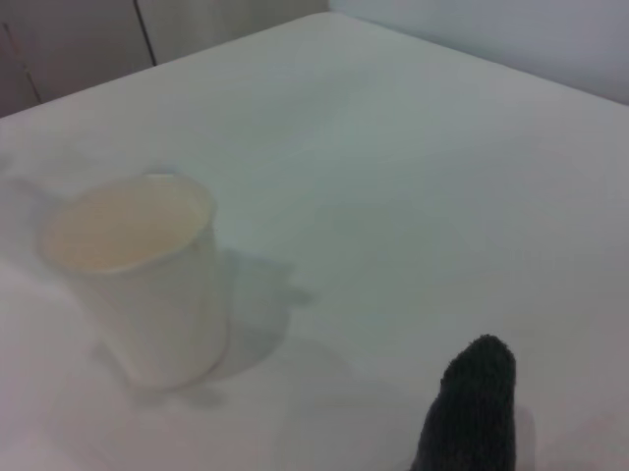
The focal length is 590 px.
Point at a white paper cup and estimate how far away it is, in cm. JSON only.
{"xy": [132, 249], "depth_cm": 28.5}
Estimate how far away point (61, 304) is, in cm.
35.2
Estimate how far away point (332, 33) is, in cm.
67.3
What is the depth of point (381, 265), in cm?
34.7
